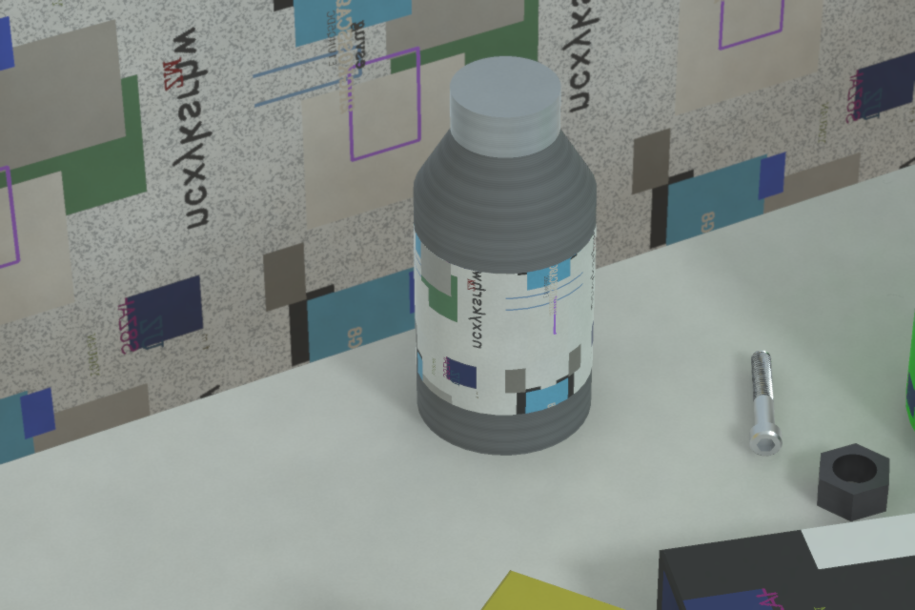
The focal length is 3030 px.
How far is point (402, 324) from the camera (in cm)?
132.9
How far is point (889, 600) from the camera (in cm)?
77.3
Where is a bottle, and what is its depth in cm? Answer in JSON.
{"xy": [504, 266], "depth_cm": 82.0}
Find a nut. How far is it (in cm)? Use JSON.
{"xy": [847, 472], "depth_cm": 84.9}
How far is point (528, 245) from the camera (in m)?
0.817
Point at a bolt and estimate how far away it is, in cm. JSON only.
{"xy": [763, 408], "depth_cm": 86.5}
